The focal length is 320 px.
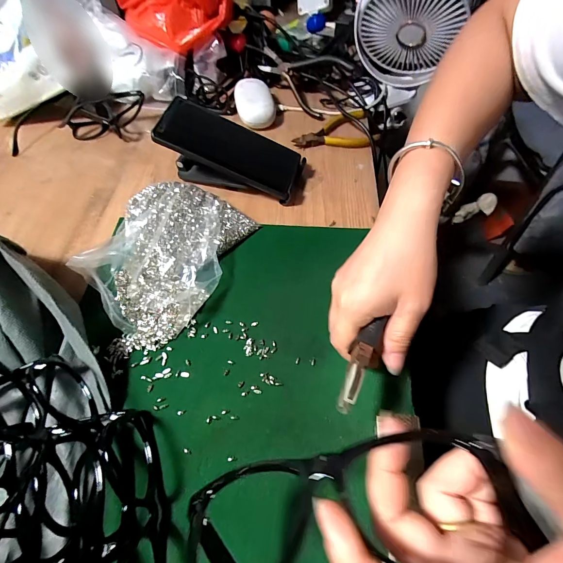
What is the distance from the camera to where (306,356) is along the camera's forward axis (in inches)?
11.36

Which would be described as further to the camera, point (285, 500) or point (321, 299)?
point (321, 299)

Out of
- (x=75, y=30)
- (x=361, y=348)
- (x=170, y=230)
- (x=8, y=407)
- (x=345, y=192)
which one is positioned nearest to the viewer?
(x=361, y=348)

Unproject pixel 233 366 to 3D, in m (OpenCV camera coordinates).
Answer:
(-0.043, 0.076, 0.285)

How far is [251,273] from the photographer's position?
0.335 m

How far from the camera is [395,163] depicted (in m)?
0.249

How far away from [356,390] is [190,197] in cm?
26.7

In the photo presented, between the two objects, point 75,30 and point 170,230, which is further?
point 75,30

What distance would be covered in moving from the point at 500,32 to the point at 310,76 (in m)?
0.302

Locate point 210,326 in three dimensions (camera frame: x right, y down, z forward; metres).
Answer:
(-0.068, 0.043, 0.304)

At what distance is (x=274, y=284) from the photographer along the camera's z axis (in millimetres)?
328

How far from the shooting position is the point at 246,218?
1.185 feet

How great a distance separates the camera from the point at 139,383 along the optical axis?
0.909ft

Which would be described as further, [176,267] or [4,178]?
[4,178]

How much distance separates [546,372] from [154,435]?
0.343m

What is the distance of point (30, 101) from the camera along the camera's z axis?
1.450 feet

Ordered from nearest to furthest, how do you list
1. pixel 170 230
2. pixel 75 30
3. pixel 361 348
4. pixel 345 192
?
pixel 361 348 → pixel 170 230 → pixel 345 192 → pixel 75 30

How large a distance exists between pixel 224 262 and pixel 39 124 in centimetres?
39.3

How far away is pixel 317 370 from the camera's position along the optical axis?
283mm

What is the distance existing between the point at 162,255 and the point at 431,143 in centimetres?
25.8

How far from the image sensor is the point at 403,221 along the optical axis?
21.5 cm

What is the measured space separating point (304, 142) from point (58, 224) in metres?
0.327

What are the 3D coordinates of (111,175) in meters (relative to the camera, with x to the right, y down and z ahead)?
(-0.224, -0.140, 0.421)
